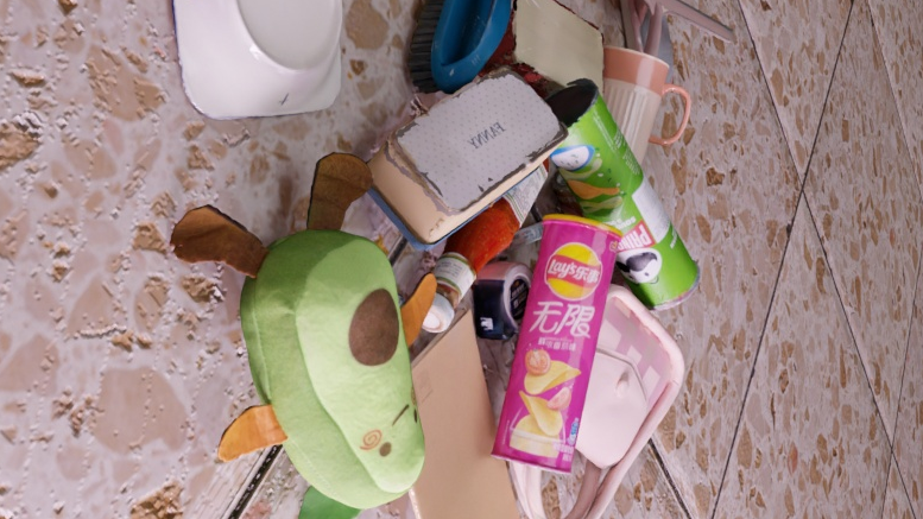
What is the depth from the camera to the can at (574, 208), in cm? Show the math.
Edges: (550, 180), (629, 281)
Real size across the line of sight: about 12.9 cm
Size in the image = sqrt((629 - 550)^2 + (281 - 180)^2) = 128 px
Focal length: about 1090 px
Distance = focal length * real size / size in the image = 1090 * 12.9 / 128 = 109.9 cm
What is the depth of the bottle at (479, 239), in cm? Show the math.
Edges: (547, 164), (422, 329)
Real size across the line of sight: about 17.4 cm
Size in the image = sqrt((547 - 422)^2 + (329 - 164)^2) = 207 px
Distance = focal length * real size / size in the image = 1090 * 17.4 / 207 = 91.6 cm
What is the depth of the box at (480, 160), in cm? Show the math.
Edges: (388, 219), (553, 97)
Real size across the line of sight: about 16.2 cm
Size in the image = sqrt((553 - 388)^2 + (219 - 97)^2) = 205 px
Distance = focal length * real size / size in the image = 1090 * 16.2 / 205 = 86.1 cm
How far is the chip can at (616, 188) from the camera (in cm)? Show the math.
Edges: (573, 123), (676, 305)
Real size across the line of sight: about 19.4 cm
Size in the image = sqrt((676 - 573)^2 + (305 - 123)^2) = 209 px
Distance = focal length * real size / size in the image = 1090 * 19.4 / 209 = 101.2 cm
